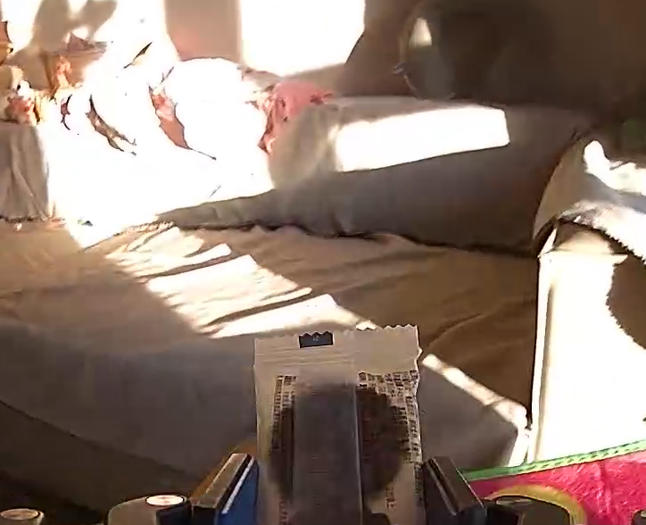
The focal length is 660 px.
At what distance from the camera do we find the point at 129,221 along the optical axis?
1.67m

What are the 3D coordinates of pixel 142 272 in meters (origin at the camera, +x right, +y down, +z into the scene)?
(-0.347, 0.017, 1.251)

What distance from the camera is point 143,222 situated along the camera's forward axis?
165.4cm

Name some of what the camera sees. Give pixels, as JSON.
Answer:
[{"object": "clear-wrapped dark cookie packet", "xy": [339, 470]}]

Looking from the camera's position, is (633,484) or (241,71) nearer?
(633,484)

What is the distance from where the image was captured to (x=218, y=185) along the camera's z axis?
5.008 feet

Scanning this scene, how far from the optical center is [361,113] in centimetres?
138.1

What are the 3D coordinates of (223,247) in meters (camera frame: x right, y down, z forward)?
(-0.200, -0.031, 1.331)

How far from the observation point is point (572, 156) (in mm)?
1079

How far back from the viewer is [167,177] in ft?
5.18

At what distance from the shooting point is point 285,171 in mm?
1453

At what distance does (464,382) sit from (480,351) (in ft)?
0.26

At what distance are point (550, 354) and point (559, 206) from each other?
0.800 feet

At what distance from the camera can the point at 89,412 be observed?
102.4 centimetres

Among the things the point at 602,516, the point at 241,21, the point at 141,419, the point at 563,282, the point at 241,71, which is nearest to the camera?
the point at 602,516

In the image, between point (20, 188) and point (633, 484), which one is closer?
point (633, 484)

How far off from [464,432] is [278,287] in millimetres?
459

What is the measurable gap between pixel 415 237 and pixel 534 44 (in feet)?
1.61
